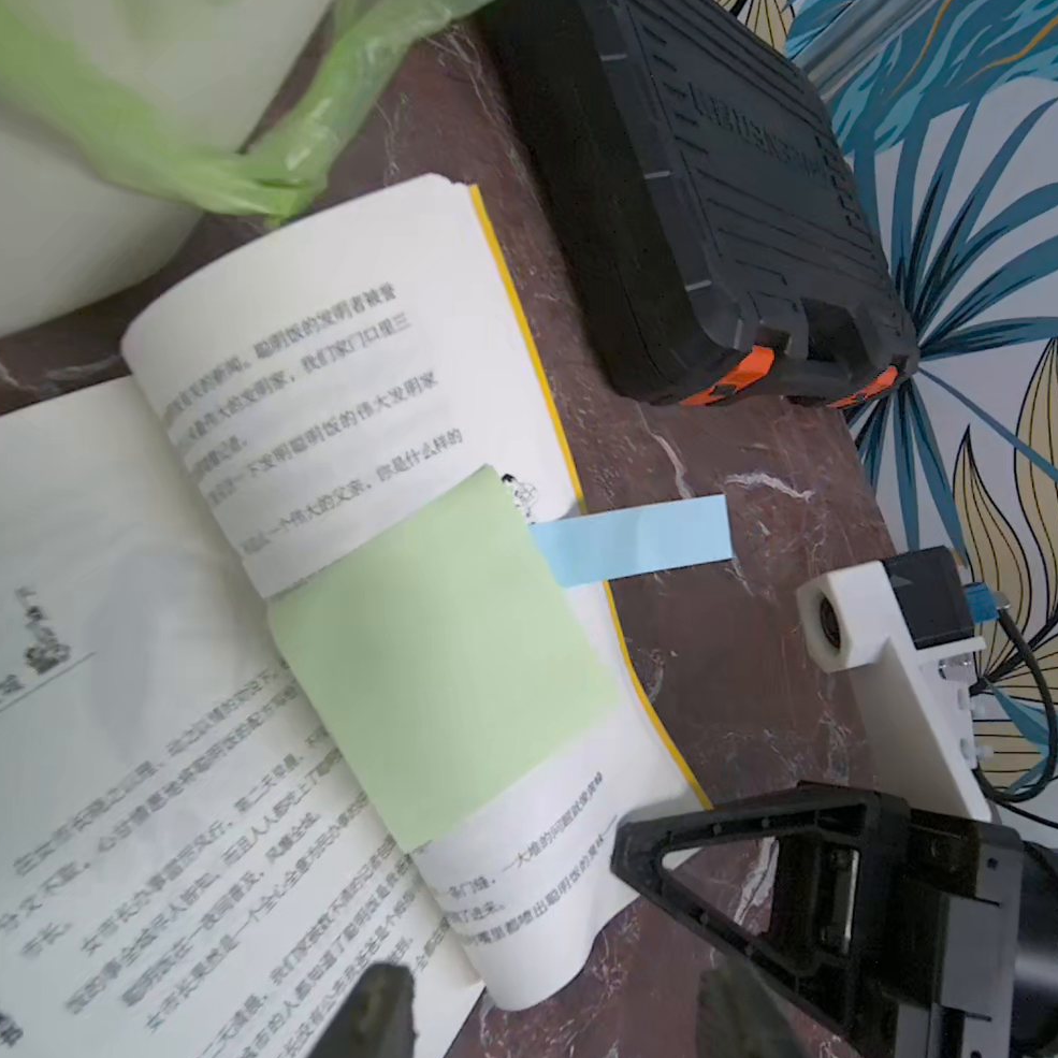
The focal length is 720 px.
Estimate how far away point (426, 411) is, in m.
0.193
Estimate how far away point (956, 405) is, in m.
0.673
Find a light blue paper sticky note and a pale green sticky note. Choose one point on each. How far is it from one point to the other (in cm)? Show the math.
Light blue paper sticky note: at (666, 535), depth ≈ 21.2 cm
Pale green sticky note: at (430, 638), depth ≈ 19.8 cm
Gap across the image ≈ 7.2 cm
Depth gap = 21.2 − 19.8 = 1.4 cm
Distance = √(gap across the image² + depth gap²) = √(7.2² + 1.4²) = 7.3 cm
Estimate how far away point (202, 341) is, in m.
0.184
